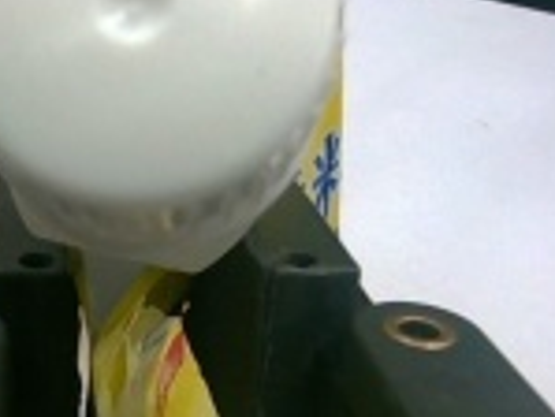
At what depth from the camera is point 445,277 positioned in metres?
0.364

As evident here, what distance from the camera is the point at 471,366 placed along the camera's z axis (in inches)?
3.04

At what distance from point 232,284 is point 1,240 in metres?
0.026

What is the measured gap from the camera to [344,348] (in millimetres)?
82

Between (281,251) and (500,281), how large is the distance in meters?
0.294

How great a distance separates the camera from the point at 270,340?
84 mm

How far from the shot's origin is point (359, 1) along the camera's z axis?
0.640m

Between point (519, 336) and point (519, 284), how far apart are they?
0.115 ft

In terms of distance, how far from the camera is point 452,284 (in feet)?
1.179

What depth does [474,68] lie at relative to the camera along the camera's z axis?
1.821 feet

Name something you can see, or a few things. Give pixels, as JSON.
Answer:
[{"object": "white cap", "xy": [139, 13]}]

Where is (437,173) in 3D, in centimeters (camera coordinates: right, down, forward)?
(7.7, -1.7, 43.5)

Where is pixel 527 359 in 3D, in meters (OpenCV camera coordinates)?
(0.089, 0.056, 0.326)

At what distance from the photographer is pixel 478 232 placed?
394 millimetres
